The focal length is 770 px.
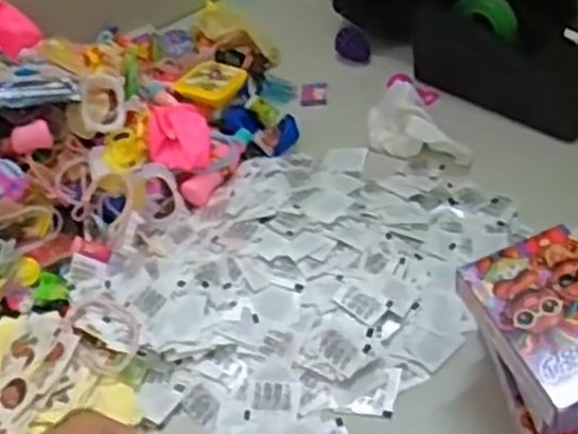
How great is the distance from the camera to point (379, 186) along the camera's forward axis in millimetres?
551

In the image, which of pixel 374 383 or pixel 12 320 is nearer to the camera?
pixel 374 383

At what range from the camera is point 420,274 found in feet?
1.633

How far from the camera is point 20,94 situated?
550 mm

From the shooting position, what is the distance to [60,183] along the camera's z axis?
0.568 metres

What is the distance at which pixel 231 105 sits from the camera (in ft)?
2.030

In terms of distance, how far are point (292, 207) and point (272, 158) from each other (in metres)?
0.069

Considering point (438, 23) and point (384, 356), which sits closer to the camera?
point (384, 356)

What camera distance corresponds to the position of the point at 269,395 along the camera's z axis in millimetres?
462

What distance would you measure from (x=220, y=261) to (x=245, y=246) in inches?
0.75

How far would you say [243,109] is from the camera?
0.614 meters

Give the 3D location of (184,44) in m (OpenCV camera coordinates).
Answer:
(-0.095, -0.158, 0.726)

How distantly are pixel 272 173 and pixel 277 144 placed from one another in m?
0.042

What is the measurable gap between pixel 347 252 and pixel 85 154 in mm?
213

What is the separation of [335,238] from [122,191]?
15.7 centimetres

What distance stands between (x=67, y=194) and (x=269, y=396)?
0.714ft

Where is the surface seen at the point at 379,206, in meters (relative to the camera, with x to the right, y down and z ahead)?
(0.062, -0.007, 0.524)

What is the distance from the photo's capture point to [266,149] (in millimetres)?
594

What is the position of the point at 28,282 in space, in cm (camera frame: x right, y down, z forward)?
(-17.9, 4.6, 55.8)

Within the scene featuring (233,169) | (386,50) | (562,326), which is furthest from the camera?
(386,50)

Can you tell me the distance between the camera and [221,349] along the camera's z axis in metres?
0.481

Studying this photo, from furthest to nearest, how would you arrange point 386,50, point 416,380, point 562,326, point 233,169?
1. point 386,50
2. point 233,169
3. point 416,380
4. point 562,326

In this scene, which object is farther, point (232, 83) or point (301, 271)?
point (232, 83)
